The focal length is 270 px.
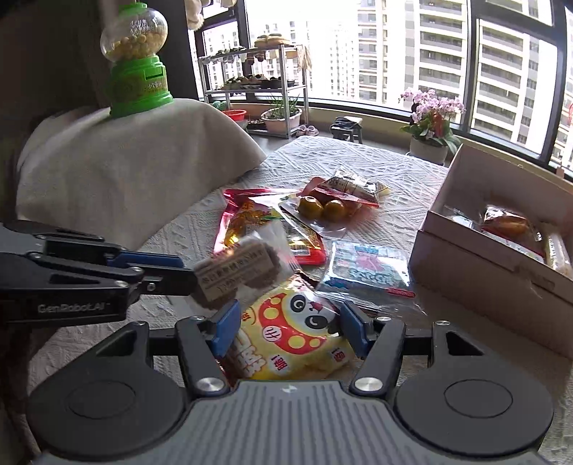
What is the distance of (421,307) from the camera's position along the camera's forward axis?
18.7 centimetres

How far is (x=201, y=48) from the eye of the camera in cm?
234.9

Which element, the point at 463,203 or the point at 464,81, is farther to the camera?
the point at 464,81

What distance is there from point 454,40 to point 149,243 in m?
2.153

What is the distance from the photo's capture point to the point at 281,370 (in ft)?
0.461

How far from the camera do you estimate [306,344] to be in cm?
15.0

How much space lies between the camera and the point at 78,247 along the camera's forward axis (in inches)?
5.73

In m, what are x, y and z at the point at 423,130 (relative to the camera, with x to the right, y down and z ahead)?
(0.852, -0.648, 1.446)

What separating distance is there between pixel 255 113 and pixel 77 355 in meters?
2.528

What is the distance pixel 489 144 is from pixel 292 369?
2.061 meters

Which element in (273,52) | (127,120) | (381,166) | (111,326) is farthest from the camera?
(273,52)

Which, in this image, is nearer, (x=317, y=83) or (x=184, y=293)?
(x=184, y=293)

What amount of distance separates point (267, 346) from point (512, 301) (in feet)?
0.605

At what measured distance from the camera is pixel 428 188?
1.057 ft

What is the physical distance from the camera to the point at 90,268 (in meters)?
0.108

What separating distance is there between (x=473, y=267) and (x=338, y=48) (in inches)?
88.90

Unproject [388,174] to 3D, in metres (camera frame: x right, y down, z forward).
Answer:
(0.144, -0.083, 0.355)

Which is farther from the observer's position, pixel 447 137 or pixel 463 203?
pixel 447 137

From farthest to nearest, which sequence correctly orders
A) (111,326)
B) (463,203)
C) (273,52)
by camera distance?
(273,52) → (463,203) → (111,326)

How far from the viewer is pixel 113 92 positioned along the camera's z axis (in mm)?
244

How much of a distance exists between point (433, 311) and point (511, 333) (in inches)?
3.09

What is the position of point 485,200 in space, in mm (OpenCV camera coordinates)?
(254, -43, 274)

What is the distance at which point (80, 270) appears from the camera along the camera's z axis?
0.104 m
